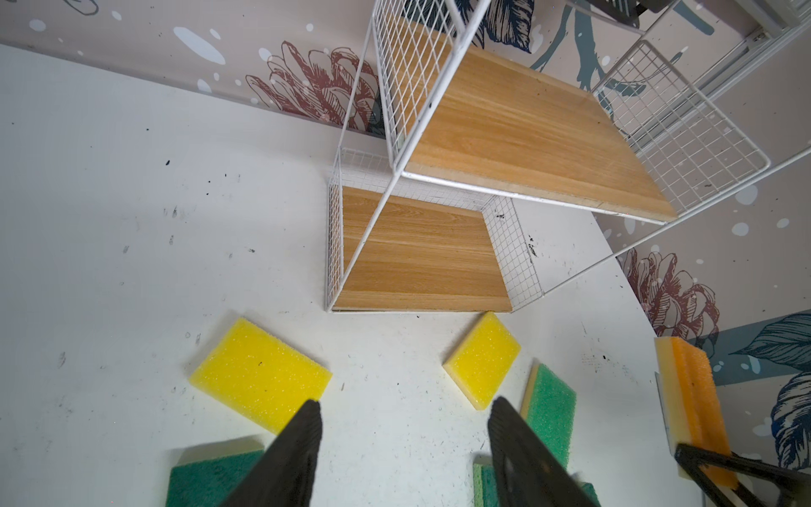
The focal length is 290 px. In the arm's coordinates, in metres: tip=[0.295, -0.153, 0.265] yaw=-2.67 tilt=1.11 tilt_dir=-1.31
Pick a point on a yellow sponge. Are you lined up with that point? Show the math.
Yellow sponge: pixel (262, 374)
Where the gripper would land if lowered straight down: (303, 443)
Gap right in the picture: about -0.052 m
Gap up in the picture: about 0.054 m
Picture right, in the arm's axes = (cos(yaw), sin(yaw)) = (cos(-2.67), sin(-2.67)) = (-0.891, -0.454)
Picture up, in the arm's axes = (-sin(yaw), cos(yaw)) = (0.454, -0.891)
Move = gap right * picture right + gap up * picture up = -0.052 * (-0.891, -0.454) + 0.054 * (0.454, -0.891) = (0.071, -0.025) m
New position = tip + move = (0.295, -0.153) + (0.071, -0.025) = (0.366, -0.178) m
Length of the move = sqrt(0.071^2 + (-0.025)^2) = 0.075 m
Lined up (within 0.02 m)? 0.075 >= 0.02, so no
